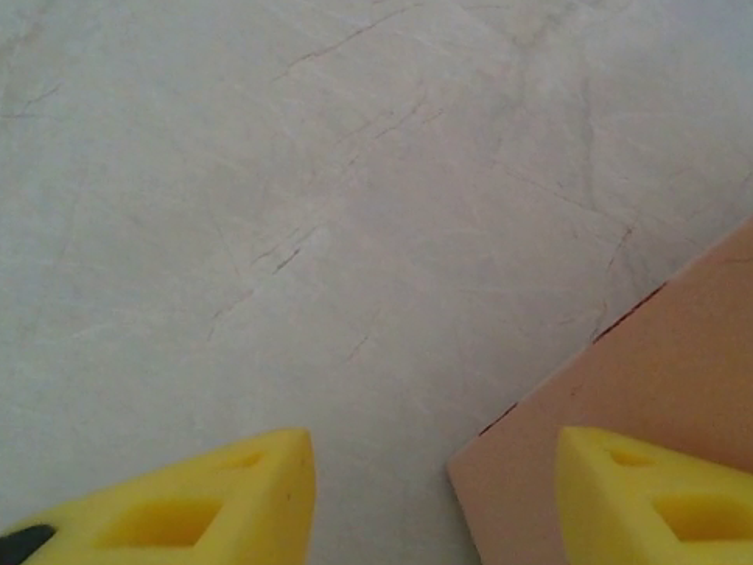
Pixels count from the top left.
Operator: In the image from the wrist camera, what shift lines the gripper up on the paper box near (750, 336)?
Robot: Relative to where the gripper currently aims, the paper box near (750, 336) lies 3.9 cm to the right and 2.7 cm up.
